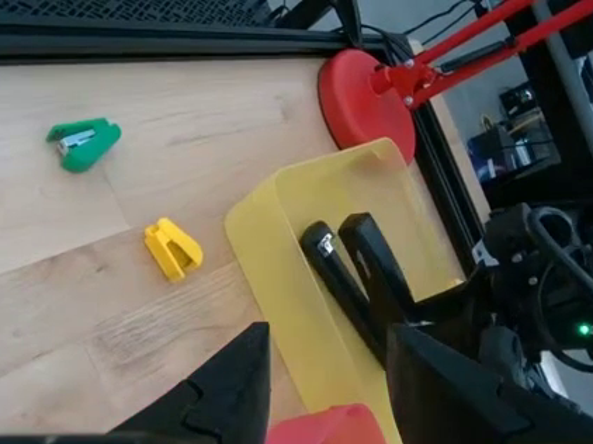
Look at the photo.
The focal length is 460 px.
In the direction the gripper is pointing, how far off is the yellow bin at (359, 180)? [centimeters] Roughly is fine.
35

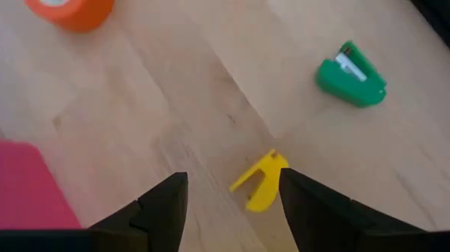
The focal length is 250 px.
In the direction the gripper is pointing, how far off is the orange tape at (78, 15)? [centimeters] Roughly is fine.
10

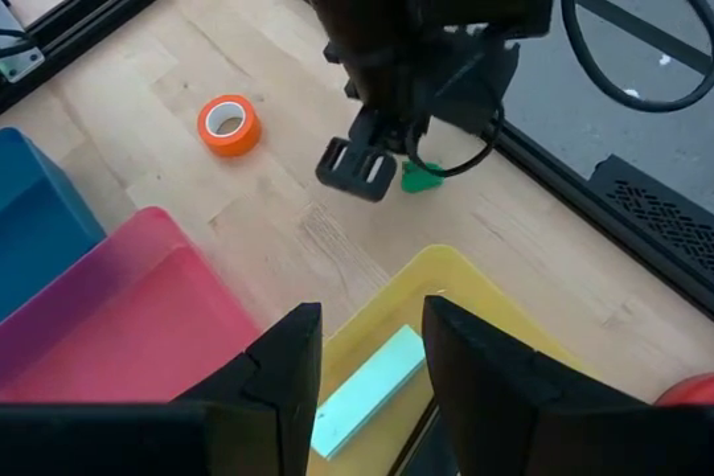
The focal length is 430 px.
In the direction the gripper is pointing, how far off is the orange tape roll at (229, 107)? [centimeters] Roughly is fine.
37

